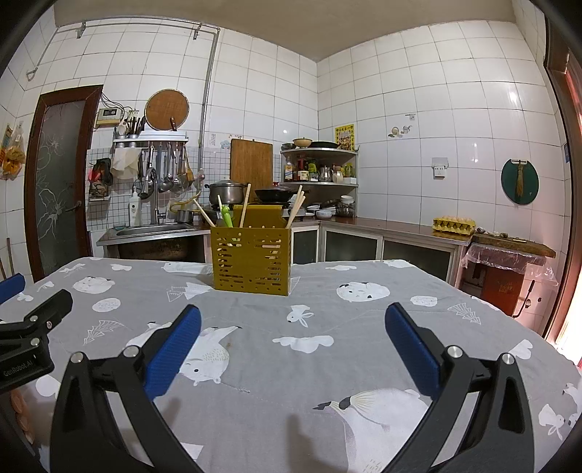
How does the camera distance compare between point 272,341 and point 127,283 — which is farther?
point 127,283

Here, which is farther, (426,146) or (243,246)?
(426,146)

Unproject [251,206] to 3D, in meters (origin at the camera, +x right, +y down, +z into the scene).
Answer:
(-0.088, -0.070, 0.477)

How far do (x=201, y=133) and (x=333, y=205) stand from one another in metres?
1.43

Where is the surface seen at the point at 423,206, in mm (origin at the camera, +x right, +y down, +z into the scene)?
(1074, -264, 1602)

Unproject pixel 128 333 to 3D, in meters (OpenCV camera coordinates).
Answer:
(-0.236, 0.136, 0.239)

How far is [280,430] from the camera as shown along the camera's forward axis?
0.451 feet

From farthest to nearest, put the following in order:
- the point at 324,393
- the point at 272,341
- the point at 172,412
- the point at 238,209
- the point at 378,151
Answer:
the point at 378,151
the point at 238,209
the point at 272,341
the point at 324,393
the point at 172,412

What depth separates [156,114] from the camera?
4.198 ft

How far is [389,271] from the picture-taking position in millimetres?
541

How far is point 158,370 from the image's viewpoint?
6.1 centimetres

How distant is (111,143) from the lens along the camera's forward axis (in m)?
1.11

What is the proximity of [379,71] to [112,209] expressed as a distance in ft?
8.62

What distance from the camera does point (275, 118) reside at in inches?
78.38

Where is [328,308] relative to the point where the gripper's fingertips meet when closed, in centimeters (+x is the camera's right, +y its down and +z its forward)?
(6.0, 8.1, 23.5)

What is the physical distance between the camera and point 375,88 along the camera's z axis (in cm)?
172.5

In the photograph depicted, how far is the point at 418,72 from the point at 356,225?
1562mm

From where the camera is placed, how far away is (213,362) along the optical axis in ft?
0.72

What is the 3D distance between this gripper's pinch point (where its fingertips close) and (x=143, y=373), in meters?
0.09

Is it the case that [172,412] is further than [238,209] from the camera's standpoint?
No

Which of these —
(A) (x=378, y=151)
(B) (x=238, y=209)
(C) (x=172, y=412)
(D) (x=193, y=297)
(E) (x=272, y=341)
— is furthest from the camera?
(A) (x=378, y=151)

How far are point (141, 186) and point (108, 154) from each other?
38.4 centimetres

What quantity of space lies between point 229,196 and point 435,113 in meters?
1.76

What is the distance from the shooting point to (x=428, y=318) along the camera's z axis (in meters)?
0.31

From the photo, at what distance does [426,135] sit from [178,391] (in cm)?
204.8

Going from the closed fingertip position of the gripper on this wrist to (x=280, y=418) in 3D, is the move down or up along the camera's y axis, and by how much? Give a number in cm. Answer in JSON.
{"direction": "down", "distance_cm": 12.2}

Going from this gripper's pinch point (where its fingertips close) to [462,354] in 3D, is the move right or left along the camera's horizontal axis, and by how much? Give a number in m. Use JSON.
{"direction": "right", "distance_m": 0.061}
